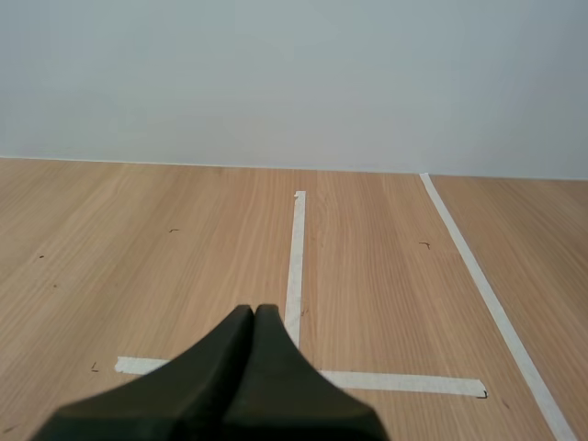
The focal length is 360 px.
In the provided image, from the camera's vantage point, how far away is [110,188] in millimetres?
430

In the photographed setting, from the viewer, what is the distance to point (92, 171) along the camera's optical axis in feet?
1.528

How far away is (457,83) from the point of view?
1.342ft

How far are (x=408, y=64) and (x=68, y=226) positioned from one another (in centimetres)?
40.7

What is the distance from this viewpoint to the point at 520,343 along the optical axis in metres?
0.263

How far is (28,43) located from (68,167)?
14.8 cm

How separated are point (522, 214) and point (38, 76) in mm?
591

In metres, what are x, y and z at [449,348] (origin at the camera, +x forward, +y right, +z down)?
(0.258, 0.110, 0.091)

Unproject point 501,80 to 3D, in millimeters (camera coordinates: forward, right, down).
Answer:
(406, 234, -166)

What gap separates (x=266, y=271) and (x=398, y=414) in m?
0.155

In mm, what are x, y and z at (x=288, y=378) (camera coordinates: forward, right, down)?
(69, -2, 30)

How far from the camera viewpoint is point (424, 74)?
1.328ft

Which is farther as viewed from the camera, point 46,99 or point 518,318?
point 46,99

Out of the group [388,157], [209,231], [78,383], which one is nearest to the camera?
[78,383]

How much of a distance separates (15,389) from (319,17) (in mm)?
409

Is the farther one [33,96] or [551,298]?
[33,96]

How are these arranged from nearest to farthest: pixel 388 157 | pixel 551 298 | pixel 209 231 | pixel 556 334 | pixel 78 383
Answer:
pixel 78 383, pixel 556 334, pixel 551 298, pixel 209 231, pixel 388 157

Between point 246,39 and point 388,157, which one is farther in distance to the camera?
point 388,157

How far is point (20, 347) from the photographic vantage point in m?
0.250

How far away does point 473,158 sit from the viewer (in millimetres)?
463

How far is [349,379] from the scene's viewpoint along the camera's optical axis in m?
0.237

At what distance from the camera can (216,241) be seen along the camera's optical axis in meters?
0.353

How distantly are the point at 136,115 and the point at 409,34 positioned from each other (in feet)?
1.107
